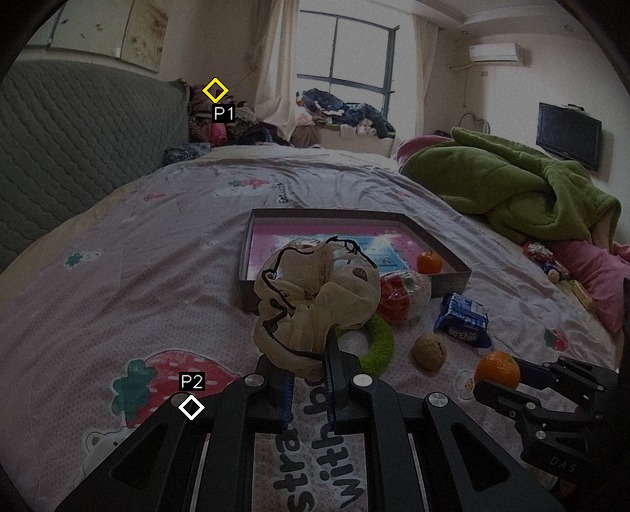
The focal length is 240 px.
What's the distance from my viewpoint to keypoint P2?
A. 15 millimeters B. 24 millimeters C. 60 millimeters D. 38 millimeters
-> C
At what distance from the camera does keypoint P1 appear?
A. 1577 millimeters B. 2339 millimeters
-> A
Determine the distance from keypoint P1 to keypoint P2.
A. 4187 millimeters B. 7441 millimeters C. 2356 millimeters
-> C
